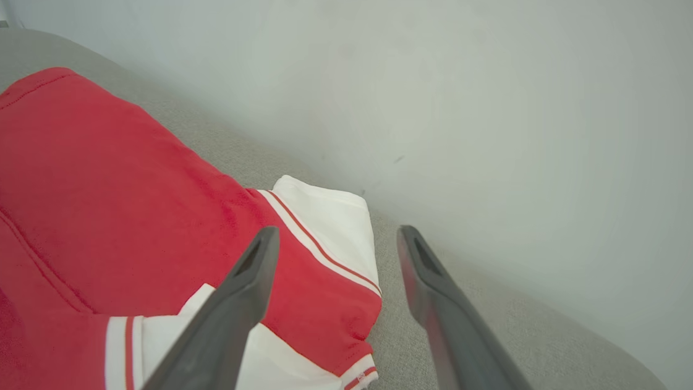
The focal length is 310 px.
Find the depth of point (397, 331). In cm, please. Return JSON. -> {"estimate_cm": 24.3}
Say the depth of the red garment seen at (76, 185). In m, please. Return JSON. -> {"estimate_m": 0.244}
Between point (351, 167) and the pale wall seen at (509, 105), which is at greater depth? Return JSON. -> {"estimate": "point (351, 167)"}
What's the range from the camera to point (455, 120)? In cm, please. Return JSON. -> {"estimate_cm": 38.9}
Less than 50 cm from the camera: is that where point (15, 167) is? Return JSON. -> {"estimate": true}
